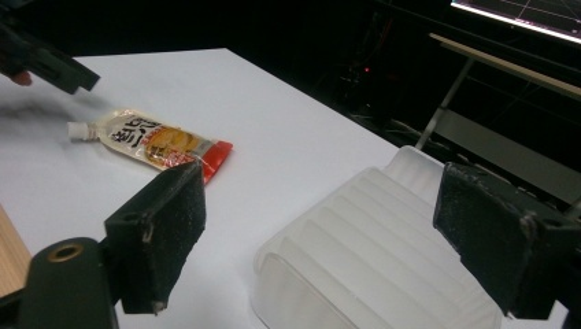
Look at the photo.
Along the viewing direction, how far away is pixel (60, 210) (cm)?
Close to 26.3 centimetres.

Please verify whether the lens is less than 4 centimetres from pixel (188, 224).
No.

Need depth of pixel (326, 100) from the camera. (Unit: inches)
70.3 inches from the camera.

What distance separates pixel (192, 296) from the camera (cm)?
23.2 centimetres or so.

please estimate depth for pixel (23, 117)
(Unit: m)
The camera is 0.347 metres from pixel (23, 117).

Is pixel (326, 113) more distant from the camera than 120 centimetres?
No.

